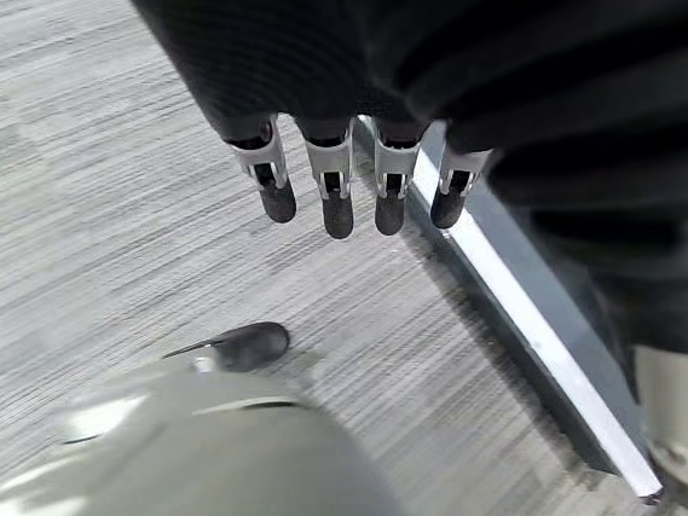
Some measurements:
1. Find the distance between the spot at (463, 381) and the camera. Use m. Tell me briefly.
Estimated at 0.554 meters.
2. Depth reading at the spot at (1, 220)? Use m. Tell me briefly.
Approximately 0.548 meters.
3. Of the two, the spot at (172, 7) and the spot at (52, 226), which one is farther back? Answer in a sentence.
The spot at (52, 226) is deeper.
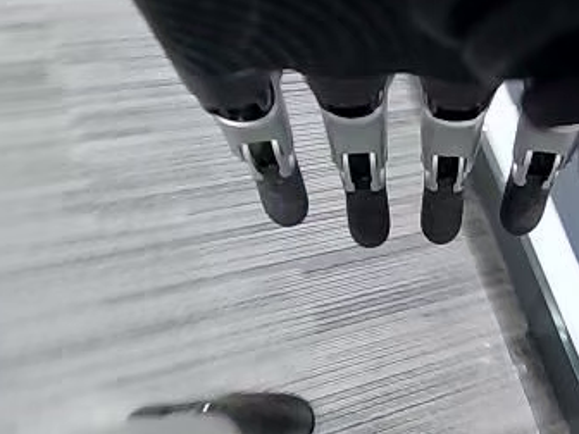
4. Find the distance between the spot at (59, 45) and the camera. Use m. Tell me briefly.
Estimated at 0.707 meters.
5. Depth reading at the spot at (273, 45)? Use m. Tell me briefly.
Approximately 0.083 meters.
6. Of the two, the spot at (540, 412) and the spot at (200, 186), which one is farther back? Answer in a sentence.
The spot at (200, 186) is deeper.
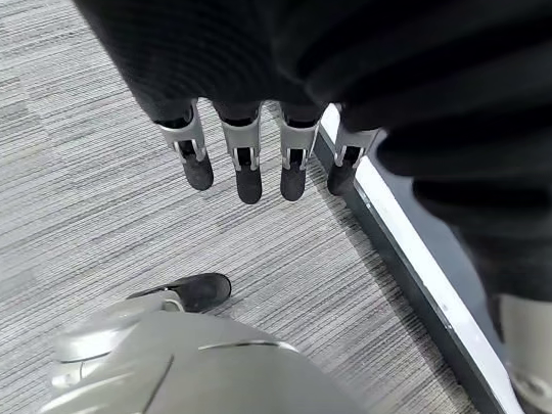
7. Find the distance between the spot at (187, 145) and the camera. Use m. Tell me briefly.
Estimated at 0.135 meters.
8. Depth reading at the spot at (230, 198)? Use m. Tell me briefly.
Approximately 0.596 meters.
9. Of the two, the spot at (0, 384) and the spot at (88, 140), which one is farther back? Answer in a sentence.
The spot at (88, 140) is deeper.
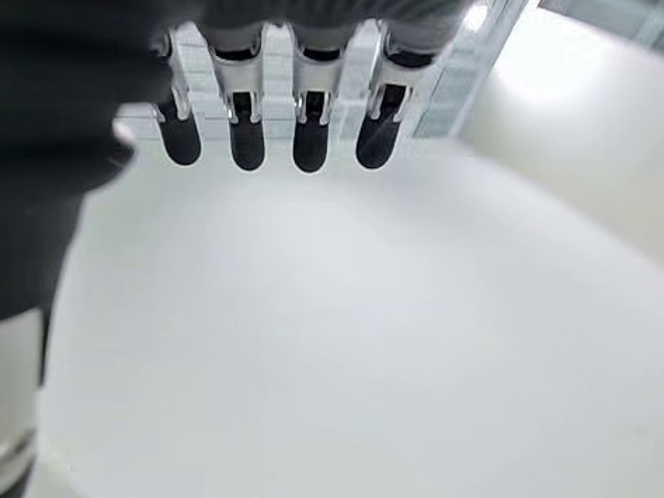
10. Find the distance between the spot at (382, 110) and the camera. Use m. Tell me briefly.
Estimated at 0.161 meters.
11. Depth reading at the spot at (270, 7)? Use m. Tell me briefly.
Approximately 0.077 meters.
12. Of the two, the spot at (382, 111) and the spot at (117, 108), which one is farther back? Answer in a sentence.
The spot at (382, 111) is deeper.
